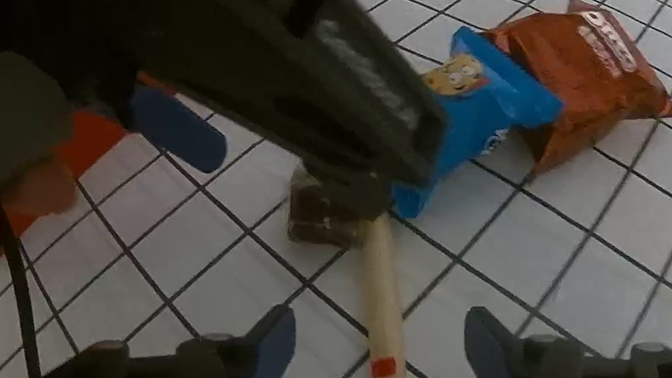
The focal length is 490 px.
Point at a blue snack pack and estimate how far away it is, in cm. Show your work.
Pixel: (485, 95)
Edge pixels: (396, 208), (515, 63)
Apparent size = sqrt((515 - 396)^2 + (208 - 63)^2) = 188 px
Actual size ≈ 8.0 cm
Depth = focal length * actual size / apparent size = 490 * 8.0 / 188 = 20.9 cm
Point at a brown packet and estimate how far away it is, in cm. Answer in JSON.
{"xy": [581, 53], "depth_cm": 20.4}
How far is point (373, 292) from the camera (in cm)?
18.2
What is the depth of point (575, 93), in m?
0.200
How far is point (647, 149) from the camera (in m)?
0.228
